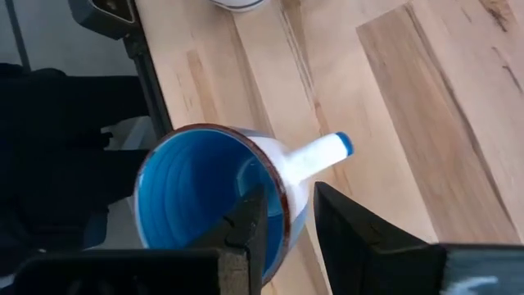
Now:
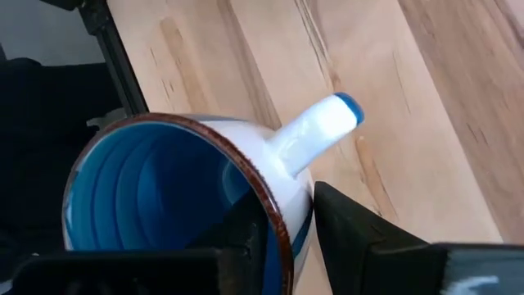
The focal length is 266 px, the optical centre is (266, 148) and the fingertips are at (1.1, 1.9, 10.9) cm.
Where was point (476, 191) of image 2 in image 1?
[417, 195]
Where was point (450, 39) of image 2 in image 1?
[401, 83]
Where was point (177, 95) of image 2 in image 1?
[194, 109]
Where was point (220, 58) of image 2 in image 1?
[231, 83]
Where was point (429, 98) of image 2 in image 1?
[385, 126]
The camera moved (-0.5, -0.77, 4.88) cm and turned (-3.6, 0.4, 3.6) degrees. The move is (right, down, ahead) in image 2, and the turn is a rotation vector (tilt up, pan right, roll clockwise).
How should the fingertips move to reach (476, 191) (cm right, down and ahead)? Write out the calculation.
In image 1: (417, 195)
Lens distortion: small
With the camera's turn undone = (417, 195) rotated by (3.6, -0.4, -3.6) degrees = (415, 168)
Disparity in x = 415 - 476 = -61 px
Pixels from centre = 415 - 266 = 149 px
Depth = (focal length * move right - pixels from centre * move ahead) / disparity = (266 * (-0.5) - 149 * 4.88) / (-61) = (-133 - 727.12) / (-61) = -860.12 / (-61) = 14.1 cm
Right of the camera = (x - centre x) * depth / focal length = (476 - 266) * 14.1 / 266 = 11.1 cm
Down from the camera = (y - centre y) * depth / focal length = (191 - 148) * 14.1 / 266 = 2.3 cm
From the fingertips = (right, down, depth) - fingertips = (11.1, 2.3, 14.1) - (1.1, 1.9, 10.9) = (10.0, 0.4, 3.2) cm
If I closed now, would that point be between the fingertips? no
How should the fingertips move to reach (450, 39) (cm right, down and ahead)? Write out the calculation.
In image 1: (401, 83)
Lens distortion: small
With the camera's turn undone = (401, 83) rotated by (3.6, -0.4, -3.6) degrees = (396, 57)
Disparity in x = 396 - 450 = -54 px
Pixels from centre = 396 - 266 = 130 px
Depth = (focal length * move right - pixels from centre * move ahead) / disparity = (266 * (-0.5) - 130 * 4.88) / (-54) = (-133 - 634.4) / (-54) = -767.4 / (-54) = 14.2 cm
Right of the camera = (x - centre x) * depth / focal length = (450 - 266) * 14.2 / 266 = 9.8 cm
Down from the camera = (y - centre y) * depth / focal length = (39 - 148) * 14.2 / 266 = -5.8 cm
From the fingertips = (right, down, depth) - fingertips = (9.8, -5.8, 14.2) - (1.1, 1.9, 10.9) = (8.7, -7.7, 3.3) cm
If I closed now, would that point be between the fingertips? no
